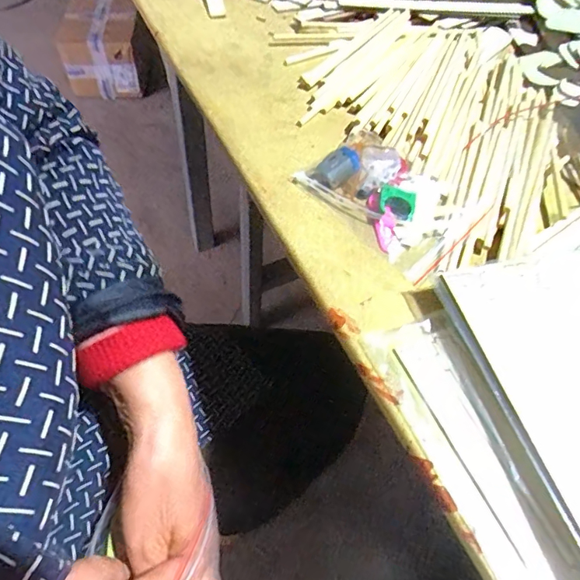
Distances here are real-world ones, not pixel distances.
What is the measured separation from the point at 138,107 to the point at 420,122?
1302 mm

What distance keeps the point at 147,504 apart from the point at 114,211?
189mm

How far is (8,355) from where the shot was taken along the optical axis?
0.460 ft

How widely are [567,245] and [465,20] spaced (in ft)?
0.975

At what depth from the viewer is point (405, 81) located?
0.396 metres

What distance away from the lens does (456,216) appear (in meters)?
0.304

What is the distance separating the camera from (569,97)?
36.7 cm

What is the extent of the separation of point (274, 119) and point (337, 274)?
0.516ft

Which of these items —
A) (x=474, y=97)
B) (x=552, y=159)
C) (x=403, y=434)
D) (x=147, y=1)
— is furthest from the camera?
(x=147, y=1)

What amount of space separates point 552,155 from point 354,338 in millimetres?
230

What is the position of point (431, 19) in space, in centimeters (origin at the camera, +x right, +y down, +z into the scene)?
(14.4, -27.4, 46.1)

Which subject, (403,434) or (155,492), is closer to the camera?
(403,434)

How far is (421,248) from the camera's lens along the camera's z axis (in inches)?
11.76

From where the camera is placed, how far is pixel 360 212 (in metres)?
0.310

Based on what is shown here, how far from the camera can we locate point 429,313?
0.270 m

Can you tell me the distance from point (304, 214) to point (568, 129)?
0.231 metres

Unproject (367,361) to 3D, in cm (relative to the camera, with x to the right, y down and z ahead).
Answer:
(4.3, 3.9, 25.3)

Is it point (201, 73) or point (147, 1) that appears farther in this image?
point (147, 1)

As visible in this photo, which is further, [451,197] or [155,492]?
[451,197]

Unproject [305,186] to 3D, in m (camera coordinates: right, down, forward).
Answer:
(0.011, -0.073, 0.323)

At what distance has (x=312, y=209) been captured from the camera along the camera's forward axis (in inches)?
12.33

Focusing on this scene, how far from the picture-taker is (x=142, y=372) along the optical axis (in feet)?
0.918

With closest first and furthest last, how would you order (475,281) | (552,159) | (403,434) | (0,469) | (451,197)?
(0,469) < (403,434) < (475,281) < (451,197) < (552,159)
